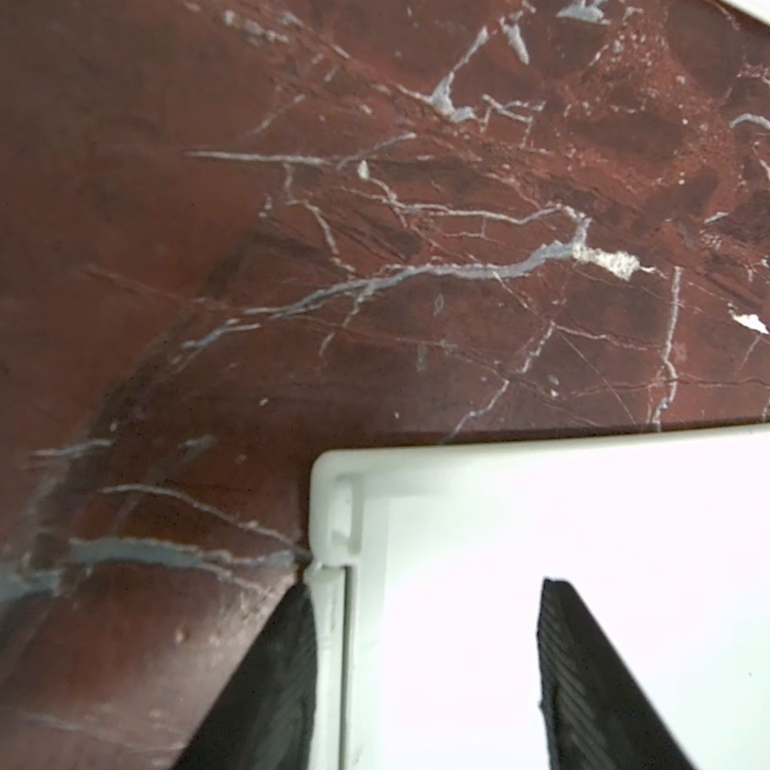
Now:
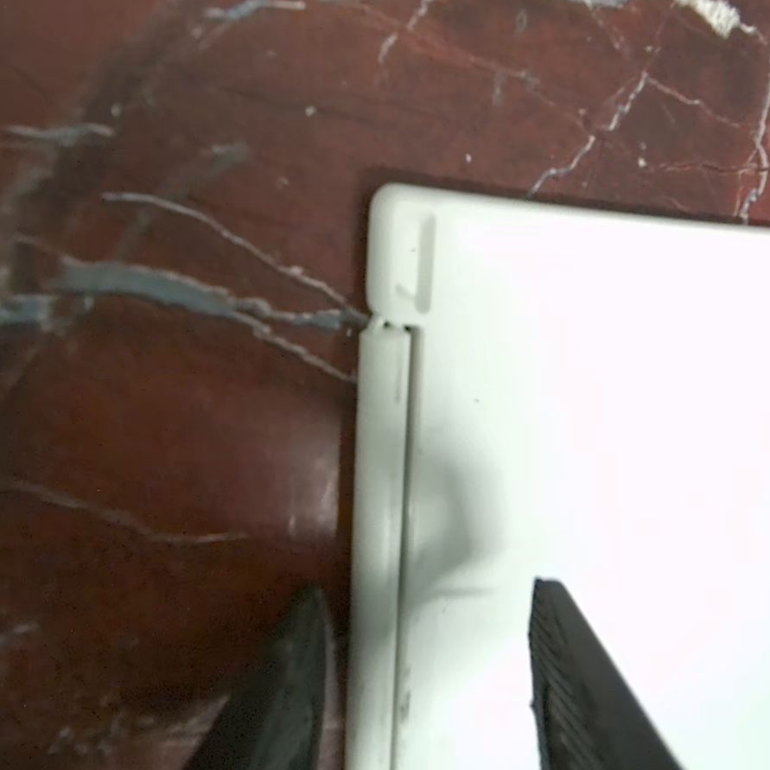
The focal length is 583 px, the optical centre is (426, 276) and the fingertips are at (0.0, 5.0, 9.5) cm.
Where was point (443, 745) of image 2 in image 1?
out of view
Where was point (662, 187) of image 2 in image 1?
[575, 411]
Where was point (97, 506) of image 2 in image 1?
[91, 727]
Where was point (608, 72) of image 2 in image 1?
[519, 327]
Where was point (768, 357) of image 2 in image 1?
[689, 542]
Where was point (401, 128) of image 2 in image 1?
[339, 402]
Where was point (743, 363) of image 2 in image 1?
[663, 550]
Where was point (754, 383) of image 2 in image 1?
[675, 567]
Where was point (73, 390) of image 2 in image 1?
[76, 638]
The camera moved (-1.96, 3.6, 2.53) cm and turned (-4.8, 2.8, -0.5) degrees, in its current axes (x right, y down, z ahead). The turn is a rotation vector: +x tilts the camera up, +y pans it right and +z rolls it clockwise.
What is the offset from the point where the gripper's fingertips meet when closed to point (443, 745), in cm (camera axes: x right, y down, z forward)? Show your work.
Same point in image 1: out of view, so can't triangulate
Depth by eye ≈ 11.1 cm
Right of the camera ≈ 0.3 cm
Down from the camera ≈ 8.4 cm
Offset = (right, down, depth) - fingertips = (0.3, 8.4, 11.1) - (0.0, 5.0, 9.5) = (0.3, 3.4, 1.6) cm
Would the fingertips close on that exact spot? no
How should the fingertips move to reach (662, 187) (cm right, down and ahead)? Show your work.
Same point in image 1: (575, 411)
Lens distortion: small, but non-square pixels can throw off triangulation
Depth by eye ≈ 12.0 cm
Right of the camera = (x - centre x) · depth / focal length = (662 - 426) · 12.0 / 583 = 4.9 cm
Down from the camera = (y - centre y) · depth / focal length = (187 - 276) · 12.0 / 583 = -1.8 cm
Offset = (right, down, depth) - fingertips = (4.9, -1.8, 12.0) - (0.0, 5.0, 9.5) = (4.9, -6.8, 2.5) cm
Would the fingertips close on that exact spot? no
